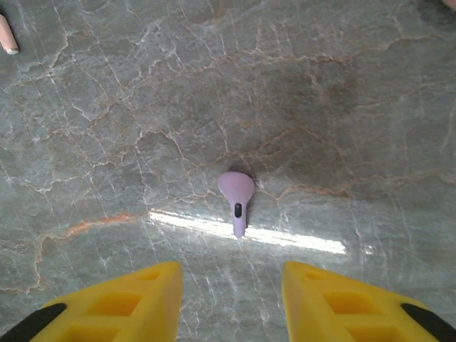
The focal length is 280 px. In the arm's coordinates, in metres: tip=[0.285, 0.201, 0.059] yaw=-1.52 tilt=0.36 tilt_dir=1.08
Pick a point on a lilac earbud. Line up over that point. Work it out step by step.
Lilac earbud: at (236, 185)
Where the gripper would land: (259, 219)
Offset right in the image ≈ -0.009 m
Offset up in the image ≈ 0.019 m
Image right, in the arm's axes = (cos(yaw), sin(yaw)) = (cos(-1.52), sin(-1.52)) = (0.051, -0.999)
Image up, in the arm's axes = (-sin(yaw), cos(yaw)) = (0.999, 0.051)
Move = offset right × image right + offset up × image up = -0.009 × (0.051, -0.999) + 0.019 × (0.999, 0.051) = (0.019, 0.010) m
New position = tip + move = (0.285, 0.201) + (0.019, 0.010) = (0.304, 0.211) m
Distance to move = √(0.019² + 0.010²) = 0.021 m
Lined up before the move (within 0.02 m)? 0.021 ≥ 0.02, so no
